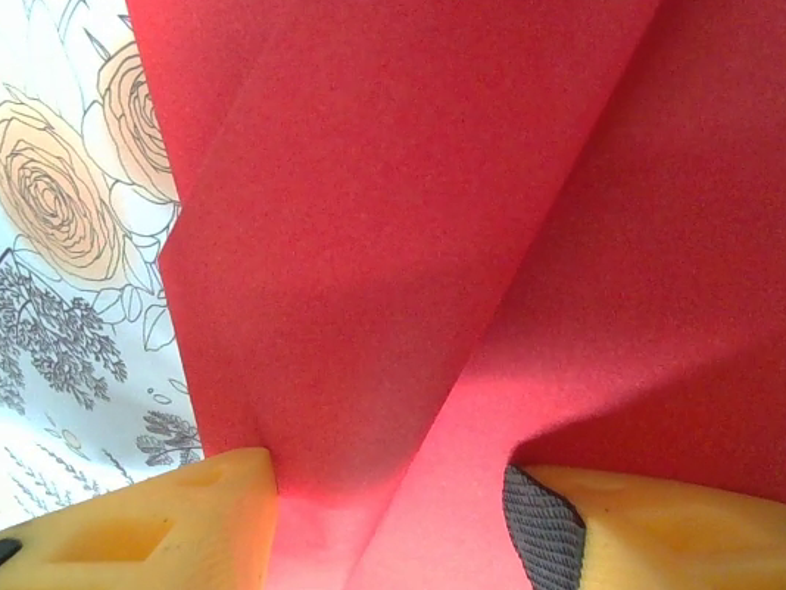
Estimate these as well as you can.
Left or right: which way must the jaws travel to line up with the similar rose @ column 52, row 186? Left.
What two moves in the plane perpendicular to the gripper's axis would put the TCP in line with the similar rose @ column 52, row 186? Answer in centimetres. Left 6.9 centimetres, then up 3.6 centimetres.
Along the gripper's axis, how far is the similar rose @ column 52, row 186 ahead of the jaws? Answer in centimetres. About 3.7 centimetres.
